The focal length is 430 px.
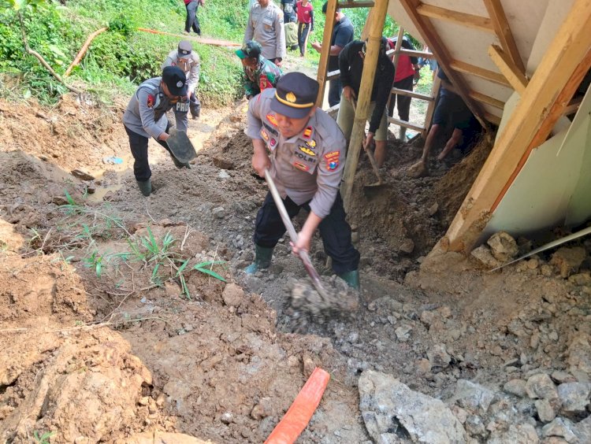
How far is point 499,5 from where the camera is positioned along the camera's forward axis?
104 inches

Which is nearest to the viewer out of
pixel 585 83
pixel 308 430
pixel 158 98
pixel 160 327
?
pixel 308 430

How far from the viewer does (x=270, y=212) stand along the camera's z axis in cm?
330

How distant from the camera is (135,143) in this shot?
479cm

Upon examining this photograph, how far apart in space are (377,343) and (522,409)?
96cm

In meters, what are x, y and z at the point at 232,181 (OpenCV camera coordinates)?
(-0.79, -0.51, 5.30)

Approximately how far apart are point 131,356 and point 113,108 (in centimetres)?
539

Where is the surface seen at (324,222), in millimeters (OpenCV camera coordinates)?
(216, 3, 3197)

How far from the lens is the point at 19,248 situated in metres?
3.16

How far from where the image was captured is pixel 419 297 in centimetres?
332

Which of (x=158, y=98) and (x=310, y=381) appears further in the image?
(x=158, y=98)

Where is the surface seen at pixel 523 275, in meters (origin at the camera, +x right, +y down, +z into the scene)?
(1.52, 0.36, 2.84)

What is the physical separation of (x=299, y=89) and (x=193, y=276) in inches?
56.7

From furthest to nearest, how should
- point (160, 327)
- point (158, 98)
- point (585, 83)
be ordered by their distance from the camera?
point (158, 98) → point (585, 83) → point (160, 327)

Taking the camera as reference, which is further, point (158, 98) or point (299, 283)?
point (158, 98)

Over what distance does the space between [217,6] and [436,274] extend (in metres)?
12.5

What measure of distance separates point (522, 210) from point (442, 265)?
681 mm

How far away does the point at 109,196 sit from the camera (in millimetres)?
5078

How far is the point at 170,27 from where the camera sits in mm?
9852

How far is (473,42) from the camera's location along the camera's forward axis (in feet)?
10.9

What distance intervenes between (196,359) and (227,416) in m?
0.36

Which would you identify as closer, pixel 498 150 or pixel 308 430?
pixel 308 430

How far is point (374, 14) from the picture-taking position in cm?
305
